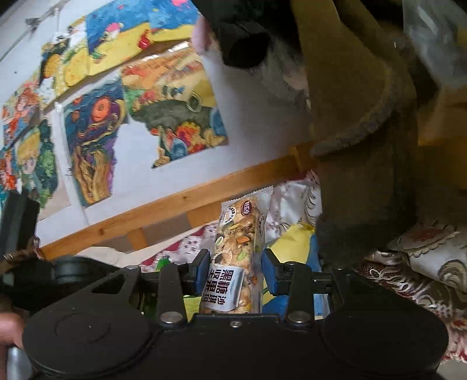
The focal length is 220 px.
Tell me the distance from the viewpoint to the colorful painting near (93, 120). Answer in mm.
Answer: 561 millimeters
